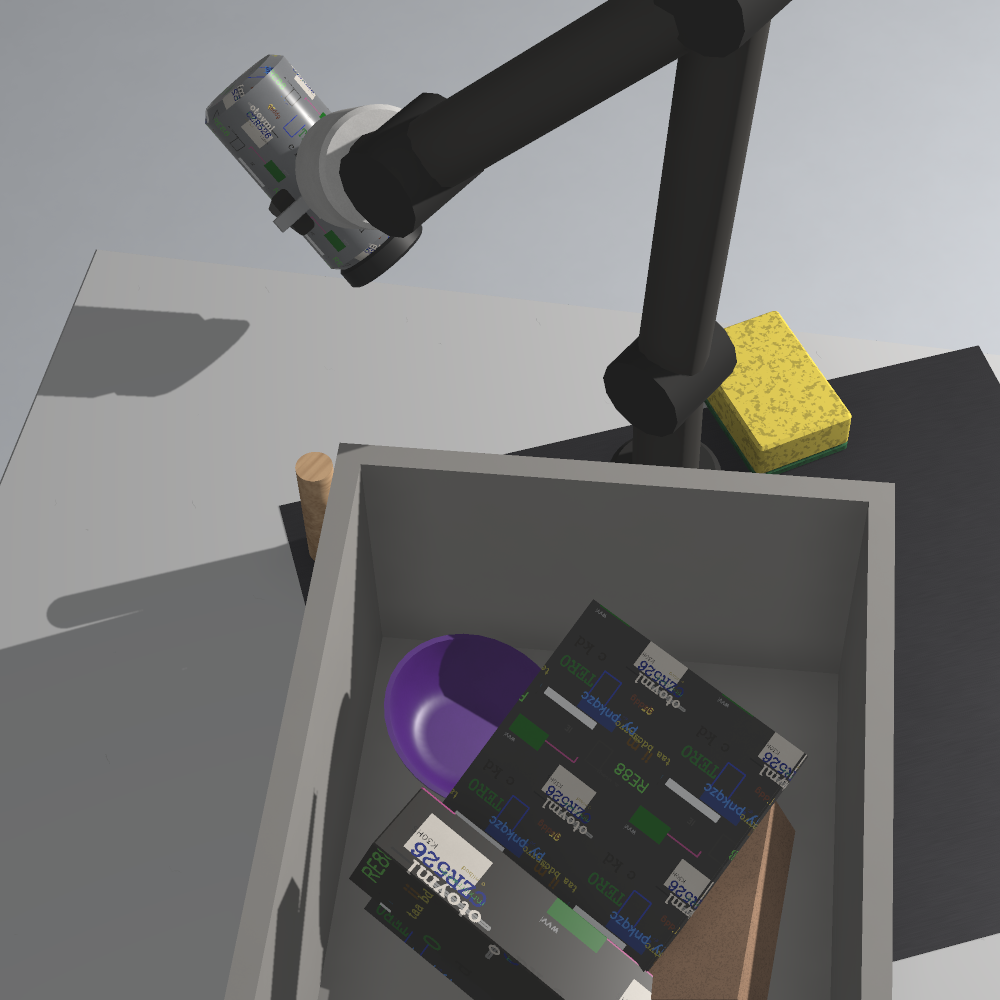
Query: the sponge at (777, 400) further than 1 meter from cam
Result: Yes.
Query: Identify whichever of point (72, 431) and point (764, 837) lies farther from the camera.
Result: point (72, 431)
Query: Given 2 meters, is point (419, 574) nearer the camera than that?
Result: Yes.
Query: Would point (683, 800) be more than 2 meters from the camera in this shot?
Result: No.
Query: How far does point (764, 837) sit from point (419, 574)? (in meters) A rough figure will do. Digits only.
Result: 0.3
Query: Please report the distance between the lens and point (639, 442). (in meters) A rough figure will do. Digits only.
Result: 1.3
